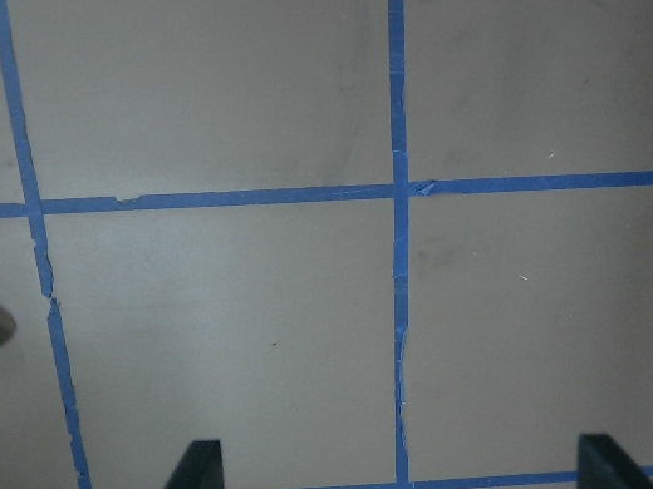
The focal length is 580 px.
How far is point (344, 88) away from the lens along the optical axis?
1.214 ft

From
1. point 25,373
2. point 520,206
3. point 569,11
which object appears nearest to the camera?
point 569,11

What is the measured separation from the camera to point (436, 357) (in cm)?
42.4

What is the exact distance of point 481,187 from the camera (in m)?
0.388

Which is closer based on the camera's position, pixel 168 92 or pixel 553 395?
pixel 168 92

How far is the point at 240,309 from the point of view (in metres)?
0.412

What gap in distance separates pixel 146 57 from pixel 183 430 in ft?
0.871

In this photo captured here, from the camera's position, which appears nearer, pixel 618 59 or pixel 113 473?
pixel 618 59

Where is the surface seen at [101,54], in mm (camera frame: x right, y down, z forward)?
(-138, -117, 364)

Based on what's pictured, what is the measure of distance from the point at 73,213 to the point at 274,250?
0.439 feet

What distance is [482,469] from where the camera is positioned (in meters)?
0.452

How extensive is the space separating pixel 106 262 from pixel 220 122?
0.124 metres

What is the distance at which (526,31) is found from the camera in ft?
1.182

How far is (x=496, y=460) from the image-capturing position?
1.475ft

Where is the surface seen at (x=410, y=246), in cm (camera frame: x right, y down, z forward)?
(5.8, 0.1, 40.0)

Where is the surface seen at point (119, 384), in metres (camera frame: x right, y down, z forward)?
(-0.149, 0.101, 0.428)

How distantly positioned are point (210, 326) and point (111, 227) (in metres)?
0.095

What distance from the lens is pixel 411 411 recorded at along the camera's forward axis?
17.19 inches

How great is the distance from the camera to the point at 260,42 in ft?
1.188

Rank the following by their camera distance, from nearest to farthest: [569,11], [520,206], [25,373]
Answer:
[569,11] → [520,206] → [25,373]

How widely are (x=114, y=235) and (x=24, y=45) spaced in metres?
0.128

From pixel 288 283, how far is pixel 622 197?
0.778 ft

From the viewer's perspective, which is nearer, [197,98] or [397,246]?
[197,98]
